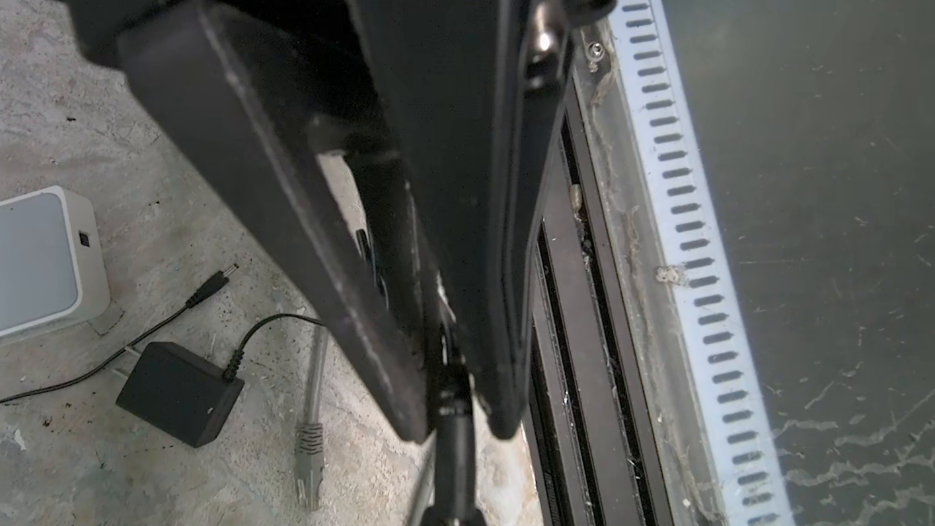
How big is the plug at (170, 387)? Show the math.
Actual size ≈ 5.4 cm
Edges: (134, 367), (225, 418)
Size in the image = √((225 - 134)² + (418 - 367)²) = 104 px
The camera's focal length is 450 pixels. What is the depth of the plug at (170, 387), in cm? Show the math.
Depth = focal length · actual size / size in the image = 450 · 5.4 / 104 = 23.4 cm
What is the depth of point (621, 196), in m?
0.28
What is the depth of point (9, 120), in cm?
27.7
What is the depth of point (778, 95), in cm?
29.3
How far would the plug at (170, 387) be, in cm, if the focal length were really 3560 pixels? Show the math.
Depth = focal length · actual size / size in the image = 3560 · 5.4 / 104 = 184.8 cm
